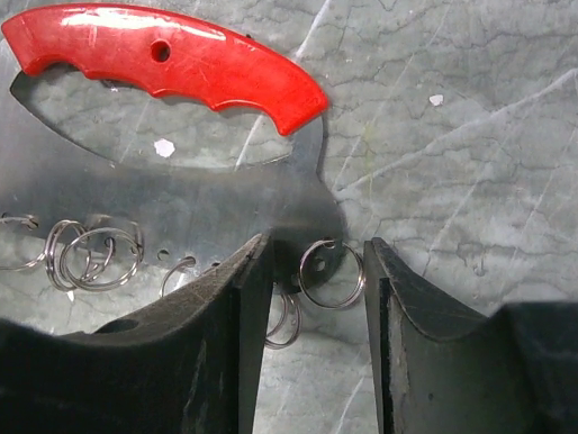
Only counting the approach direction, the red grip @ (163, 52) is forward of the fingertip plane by 2.1 inches.
